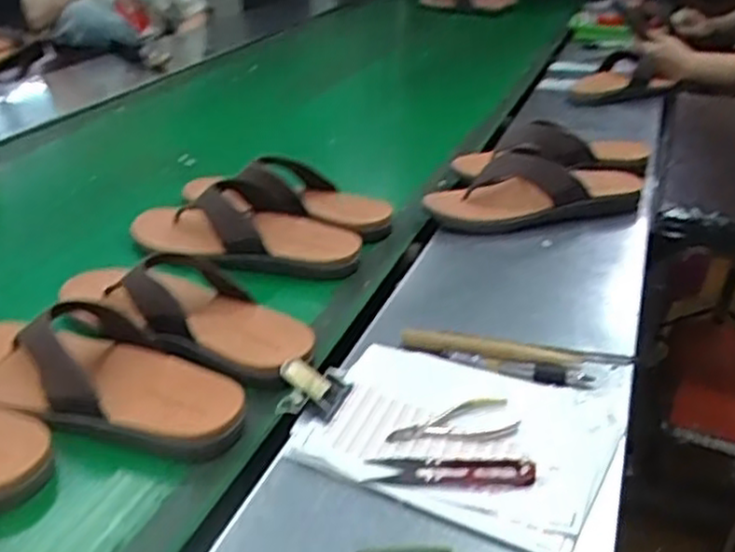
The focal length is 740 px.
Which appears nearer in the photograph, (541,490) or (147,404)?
(541,490)

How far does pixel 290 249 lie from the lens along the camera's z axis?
0.855 meters

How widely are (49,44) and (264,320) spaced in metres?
1.652

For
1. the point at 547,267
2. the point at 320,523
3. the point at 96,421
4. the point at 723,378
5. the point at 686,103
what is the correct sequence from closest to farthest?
the point at 320,523
the point at 96,421
the point at 547,267
the point at 686,103
the point at 723,378

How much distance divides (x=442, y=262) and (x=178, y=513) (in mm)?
416

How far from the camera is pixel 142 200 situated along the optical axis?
1224mm

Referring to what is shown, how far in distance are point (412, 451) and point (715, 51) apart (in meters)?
1.259

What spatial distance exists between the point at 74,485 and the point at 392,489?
0.846 feet

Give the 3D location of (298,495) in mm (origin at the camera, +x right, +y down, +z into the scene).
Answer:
(-49, 155, 527)

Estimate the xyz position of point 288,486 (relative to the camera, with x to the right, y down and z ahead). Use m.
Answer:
(-0.056, 0.150, 0.532)

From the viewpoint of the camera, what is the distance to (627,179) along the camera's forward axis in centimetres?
100.9

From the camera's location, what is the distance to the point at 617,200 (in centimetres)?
95.1

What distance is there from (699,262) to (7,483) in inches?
30.63

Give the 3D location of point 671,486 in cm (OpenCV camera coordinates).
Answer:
(56.5, 39.1, 138.4)

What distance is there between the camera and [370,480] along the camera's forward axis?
53.5 centimetres

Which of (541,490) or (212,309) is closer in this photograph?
(541,490)

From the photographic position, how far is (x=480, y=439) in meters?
0.566

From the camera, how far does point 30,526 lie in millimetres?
530

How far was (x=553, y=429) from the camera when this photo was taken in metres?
0.574

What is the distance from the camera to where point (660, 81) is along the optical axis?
1424 millimetres

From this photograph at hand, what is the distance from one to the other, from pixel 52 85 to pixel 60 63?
74mm

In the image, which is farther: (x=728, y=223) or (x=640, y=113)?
(x=640, y=113)

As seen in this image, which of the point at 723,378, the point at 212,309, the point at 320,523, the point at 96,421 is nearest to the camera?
the point at 320,523
